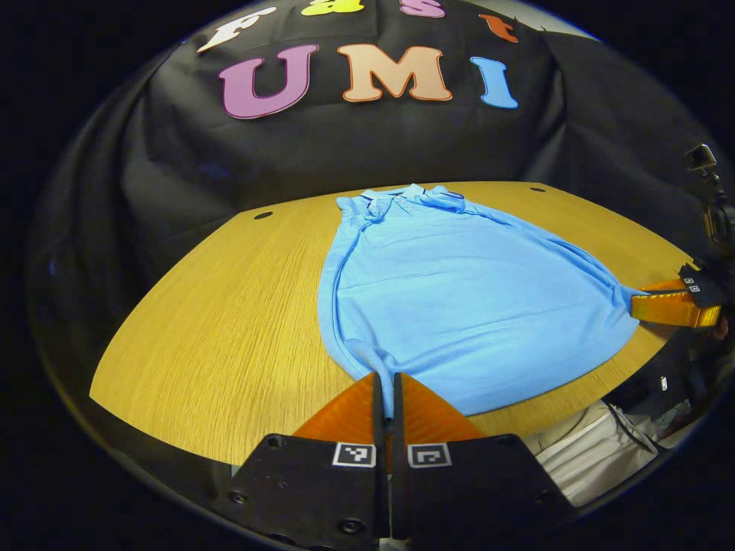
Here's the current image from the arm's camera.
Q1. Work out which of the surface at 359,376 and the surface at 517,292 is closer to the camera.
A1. surface at 359,376

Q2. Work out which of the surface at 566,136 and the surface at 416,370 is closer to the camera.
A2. surface at 416,370

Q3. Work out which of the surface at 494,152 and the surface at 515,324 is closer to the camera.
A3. surface at 515,324

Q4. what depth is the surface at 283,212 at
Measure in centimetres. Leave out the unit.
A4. 59.8

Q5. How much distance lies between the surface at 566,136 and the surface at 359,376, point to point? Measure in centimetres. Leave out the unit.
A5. 109.4

